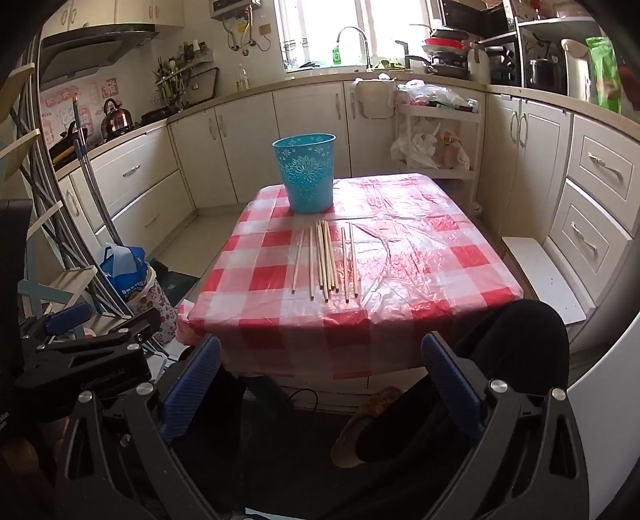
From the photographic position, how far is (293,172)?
0.476 meters

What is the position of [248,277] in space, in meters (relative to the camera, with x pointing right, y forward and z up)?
(-0.118, 0.385, -0.015)

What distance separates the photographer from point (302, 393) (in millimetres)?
634

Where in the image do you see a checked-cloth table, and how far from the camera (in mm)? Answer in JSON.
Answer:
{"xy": [420, 256], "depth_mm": 380}

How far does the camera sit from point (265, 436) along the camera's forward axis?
54.3cm

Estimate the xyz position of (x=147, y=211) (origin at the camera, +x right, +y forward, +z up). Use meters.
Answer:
(-1.023, 1.158, 0.331)

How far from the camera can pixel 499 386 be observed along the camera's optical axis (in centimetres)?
6.3

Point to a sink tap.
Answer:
[367,53]

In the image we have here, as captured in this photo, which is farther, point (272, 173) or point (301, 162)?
point (272, 173)

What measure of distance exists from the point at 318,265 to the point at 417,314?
0.173 meters

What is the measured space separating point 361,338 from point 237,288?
0.201 meters

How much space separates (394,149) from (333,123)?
372mm

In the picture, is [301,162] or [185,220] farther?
[185,220]

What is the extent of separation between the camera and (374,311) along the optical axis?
0.304 metres

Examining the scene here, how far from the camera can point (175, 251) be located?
1328 mm

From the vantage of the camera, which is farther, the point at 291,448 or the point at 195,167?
the point at 195,167

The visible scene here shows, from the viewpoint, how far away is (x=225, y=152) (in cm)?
130.2

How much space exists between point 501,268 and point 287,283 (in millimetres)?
348

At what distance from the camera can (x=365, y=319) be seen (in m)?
0.296

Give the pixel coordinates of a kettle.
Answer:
(116, 116)
